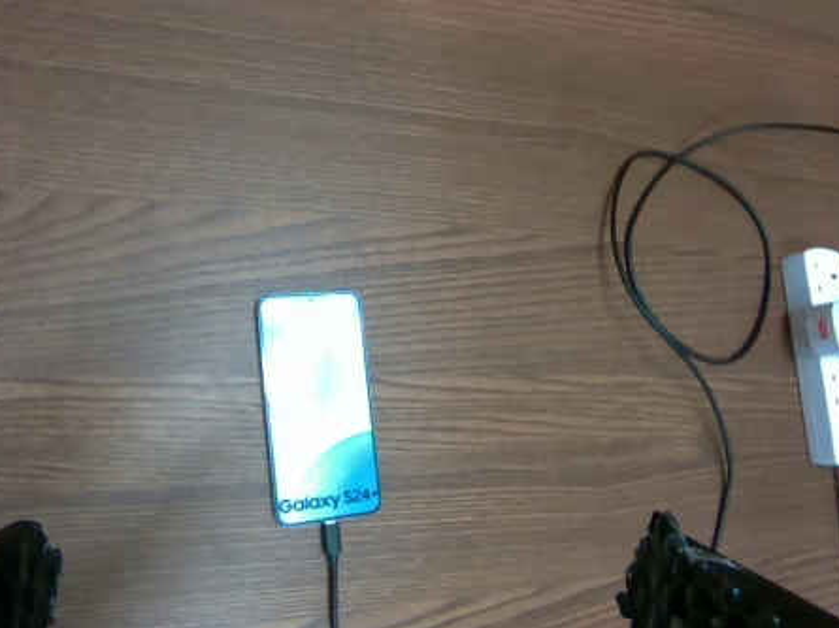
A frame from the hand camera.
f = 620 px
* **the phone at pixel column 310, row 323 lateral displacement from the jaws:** Left by 3.0 cm
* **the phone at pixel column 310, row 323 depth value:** 43.3 cm
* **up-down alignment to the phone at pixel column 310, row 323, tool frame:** Down by 10.7 cm
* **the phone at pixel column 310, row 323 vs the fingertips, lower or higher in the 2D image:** Higher
